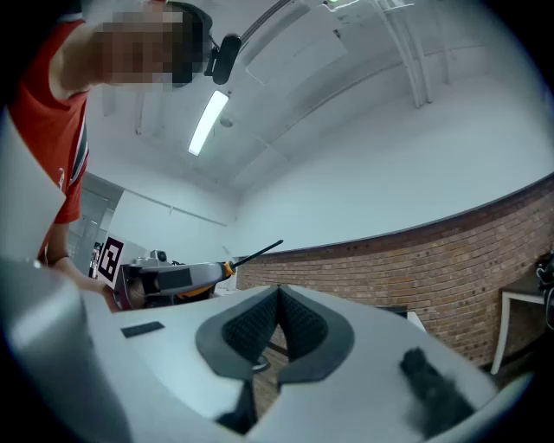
The surface at (175, 198) to the surface at (242, 174), how far? Report lengths in feet. A rough figure will do. Reply in plain English. Answer: It's about 5 feet.
Between the surface at (311, 340) and the surface at (285, 231), how far is it? Report lengths in feet. A rough figure will do. Reply in plain English. Answer: Close to 6 feet.
For this photo, is the surface at (242, 174) or the surface at (312, 260) closer to the camera? Reply in plain English. Answer: The nearer one is the surface at (312, 260).
As seen in the photo, which lies farther from the camera: the surface at (285, 231) or the surface at (254, 152)? Reply in plain English. Answer: The more distant is the surface at (254, 152).
what depth is the surface at (209, 223) at
Report lengths in feet. A rough figure will do. Reply in plain English. Answer: The camera is 9 feet from the surface at (209, 223).
Is the surface at (311, 340) more than 0.4 feet from where the picture was taken? Answer: No.
From where this photo was taken, how far away is the surface at (175, 198)? Report lengths in feet. A rough figure will do. Reply in plain English. Answer: 8 feet from the camera.
